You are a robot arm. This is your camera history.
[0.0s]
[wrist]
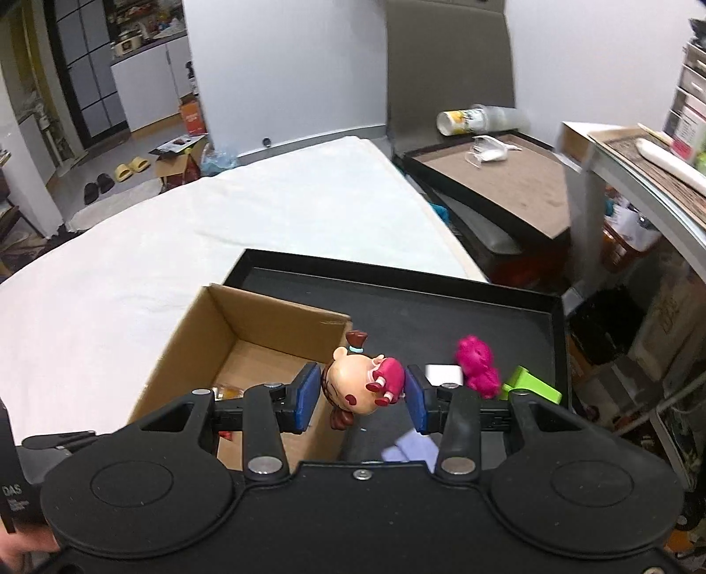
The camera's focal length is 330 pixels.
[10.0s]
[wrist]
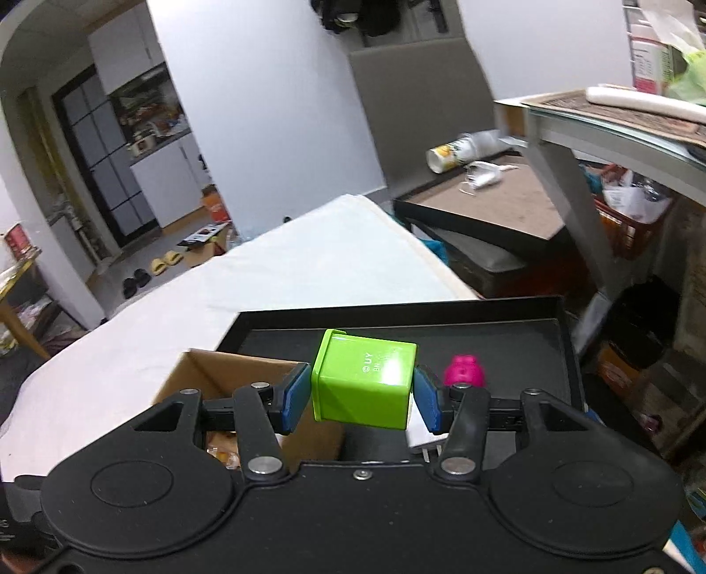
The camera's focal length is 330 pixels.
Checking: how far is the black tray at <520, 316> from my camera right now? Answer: 33.8cm.
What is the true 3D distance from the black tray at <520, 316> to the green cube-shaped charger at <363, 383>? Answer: 27.8cm.
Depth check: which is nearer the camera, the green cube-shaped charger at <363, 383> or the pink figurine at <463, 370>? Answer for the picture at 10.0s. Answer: The green cube-shaped charger.
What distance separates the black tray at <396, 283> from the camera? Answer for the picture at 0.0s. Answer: 41.3cm.
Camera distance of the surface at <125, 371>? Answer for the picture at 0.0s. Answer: 35.7cm.
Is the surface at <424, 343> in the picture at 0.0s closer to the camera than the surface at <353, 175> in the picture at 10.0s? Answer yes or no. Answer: Yes.
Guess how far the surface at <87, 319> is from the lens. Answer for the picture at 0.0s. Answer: 41.4cm.
